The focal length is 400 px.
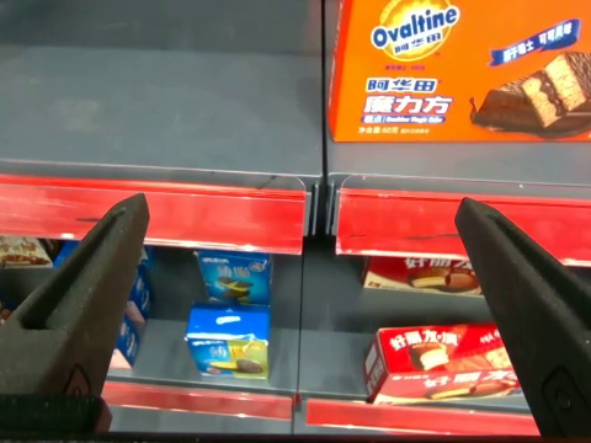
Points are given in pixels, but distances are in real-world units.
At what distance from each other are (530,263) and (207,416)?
580 millimetres

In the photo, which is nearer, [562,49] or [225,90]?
[562,49]

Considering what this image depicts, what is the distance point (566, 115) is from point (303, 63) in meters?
0.179

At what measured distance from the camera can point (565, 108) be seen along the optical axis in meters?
0.235

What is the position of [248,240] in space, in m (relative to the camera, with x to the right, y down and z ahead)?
(-0.029, 0.012, 0.247)

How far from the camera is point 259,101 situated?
28.0 cm

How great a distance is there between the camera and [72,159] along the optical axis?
24.0cm

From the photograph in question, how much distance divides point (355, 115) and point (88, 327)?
0.192m

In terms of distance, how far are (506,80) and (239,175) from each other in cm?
15.5

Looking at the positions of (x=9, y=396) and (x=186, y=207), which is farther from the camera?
(x=186, y=207)

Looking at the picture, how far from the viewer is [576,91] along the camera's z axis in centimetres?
22.6

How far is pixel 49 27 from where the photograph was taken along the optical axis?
0.347m

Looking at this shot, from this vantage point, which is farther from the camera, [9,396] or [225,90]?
[225,90]

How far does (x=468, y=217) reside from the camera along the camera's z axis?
0.122 m

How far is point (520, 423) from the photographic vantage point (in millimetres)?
556

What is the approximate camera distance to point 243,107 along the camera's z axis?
0.275 m

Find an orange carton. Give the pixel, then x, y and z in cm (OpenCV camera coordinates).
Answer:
(463, 68), at (8.8, -8.1, 21.5)

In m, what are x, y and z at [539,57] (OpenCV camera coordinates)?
(0.125, -0.084, 0.211)
